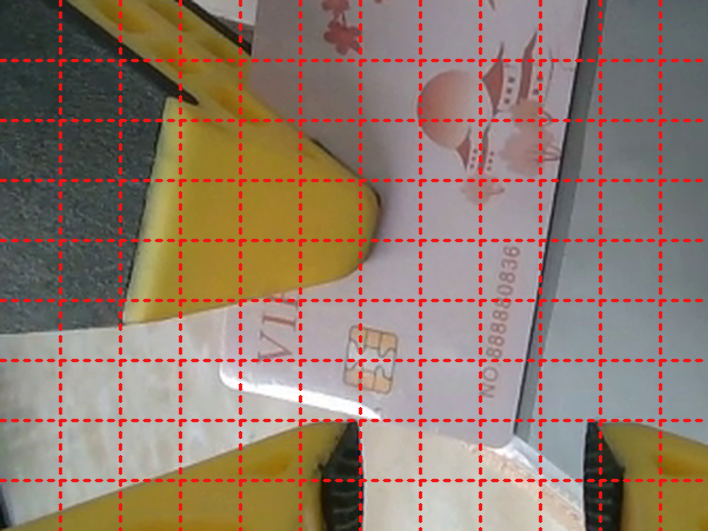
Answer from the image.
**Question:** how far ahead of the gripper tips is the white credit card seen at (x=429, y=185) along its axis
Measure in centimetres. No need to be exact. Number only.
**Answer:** 6

